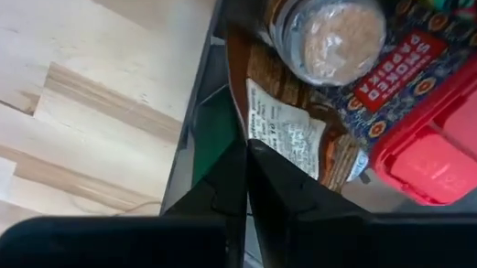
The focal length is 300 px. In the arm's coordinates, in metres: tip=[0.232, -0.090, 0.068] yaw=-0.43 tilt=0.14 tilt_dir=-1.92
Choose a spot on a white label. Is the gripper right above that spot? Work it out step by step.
White label: at (254, 129)
Going straight down, the gripper lands at: (239, 72)
Gap right in the image ≈ 0.001 m
Gap up in the image ≈ 0.004 m
Image right, in the arm's axes = (cos(yaw), sin(yaw)) = (cos(-0.43), sin(-0.43)) = (0.909, -0.417)
Image up, in the arm's axes = (-sin(yaw), cos(yaw)) = (0.417, 0.909)
Move = gap right * image right + gap up * image up = 0.001 * (0.909, -0.417) + 0.004 * (0.417, 0.909) = (0.003, 0.003) m
New position = tip + move = (0.232, -0.090) + (0.003, 0.003) = (0.235, -0.087) m
Length of the move = sqrt(0.003^2 + 0.003^2) = 0.004 m
Lined up (within 0.02 m)? 0.004 < 0.02, so yes
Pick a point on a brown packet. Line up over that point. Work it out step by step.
Brown packet: at (291, 136)
Going straight down, the gripper lands at: (239, 72)
Gap right in the image ≈ 0.017 m
Gap up in the image ≈ -0.002 m
Image right, in the arm's axes = (cos(yaw), sin(yaw)) = (cos(-0.43), sin(-0.43)) = (0.909, -0.417)
Image up, in the arm's axes = (-sin(yaw), cos(yaw)) = (0.417, 0.909)
Move = gap right * image right + gap up * image up = 0.017 * (0.909, -0.417) + (-0.002) * (0.417, 0.909) = (0.015, -0.009) m
New position = tip + move = (0.232, -0.090) + (0.015, -0.009) = (0.247, -0.099) m
Length of the move = sqrt(0.015^2 + (-0.009)^2) = 0.017 m
Lined up already (within 0.02 m)? 0.017 < 0.02, so yes
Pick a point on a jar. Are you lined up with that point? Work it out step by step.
Jar: at (326, 29)
Going straight down, the gripper lands at: (239, 72)
Gap right in the image ≈ 0.023 m
Gap up in the image ≈ 0.043 m
Image right, in the arm's axes = (cos(yaw), sin(yaw)) = (cos(-0.43), sin(-0.43)) = (0.909, -0.417)
Image up, in the arm's axes = (-sin(yaw), cos(yaw)) = (0.417, 0.909)
Move = gap right * image right + gap up * image up = 0.023 * (0.909, -0.417) + 0.043 * (0.417, 0.909) = (0.039, 0.029) m
New position = tip + move = (0.232, -0.090) + (0.039, 0.029) = (0.271, -0.061) m
Length of the move = sqrt(0.039^2 + 0.029^2) = 0.049 m
Lined up (within 0.02 m)? 0.049 >= 0.02, so no
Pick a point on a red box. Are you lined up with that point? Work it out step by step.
Red box: at (445, 140)
Going straight down, the gripper lands at: (239, 72)
Gap right in the image ≈ 0.061 m
Gap up in the image ≈ 0.014 m (measured parallel to the ground, though from here the point appears below the landing spot)
Image right, in the arm's axes = (cos(yaw), sin(yaw)) = (cos(-0.43), sin(-0.43)) = (0.909, -0.417)
Image up, in the arm's axes = (-sin(yaw), cos(yaw)) = (0.417, 0.909)
Move = gap right * image right + gap up * image up = 0.061 * (0.909, -0.417) + 0.014 * (0.417, 0.909) = (0.061, -0.013) m
New position = tip + move = (0.232, -0.090) + (0.061, -0.013) = (0.293, -0.103) m
Length of the move = sqrt(0.061^2 + (-0.013)^2) = 0.062 m
Lined up (within 0.02 m)? 0.062 >= 0.02, so no
